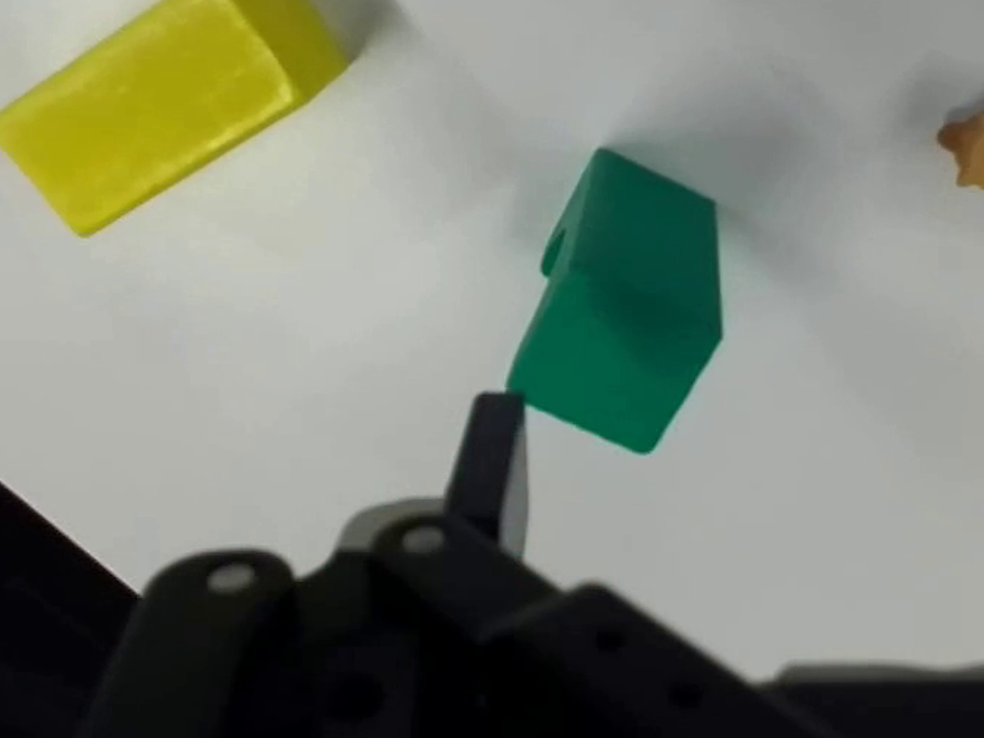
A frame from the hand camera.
the yellow block seen at <226, 58> camera range: 19.9 cm
the yellow block seen at <226, 58> width, estimated: 2.8 cm
the green block seen at <625, 327> range from camera: 18.6 cm
max dimension of the yellow block seen at <226, 58>: 6.4 cm
